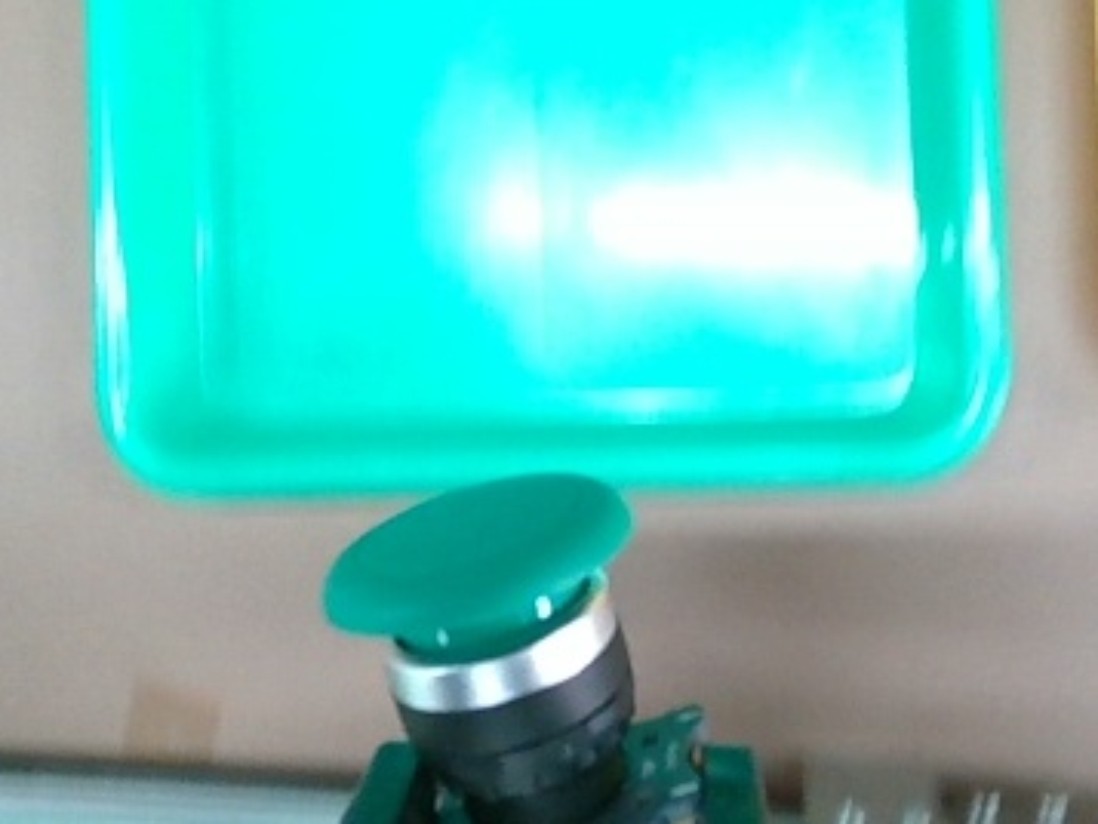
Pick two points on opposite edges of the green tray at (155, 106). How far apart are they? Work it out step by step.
Real size ≈ 24.8 cm
Edges: (87, 74), (994, 52)
Size in the image = √((994 - 87)² + (74 - 52)²) = 907 px
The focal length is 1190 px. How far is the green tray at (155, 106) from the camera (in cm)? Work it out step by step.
Distance = focal length × real size / size in the image = 1190 × 24.8 / 907 = 32.5 cm
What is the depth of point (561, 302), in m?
0.34
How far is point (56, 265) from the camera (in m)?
0.36
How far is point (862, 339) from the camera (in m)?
0.33
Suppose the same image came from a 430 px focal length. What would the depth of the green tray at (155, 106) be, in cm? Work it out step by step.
Distance = focal length × real size / size in the image = 430 × 24.8 / 907 = 11.8 cm
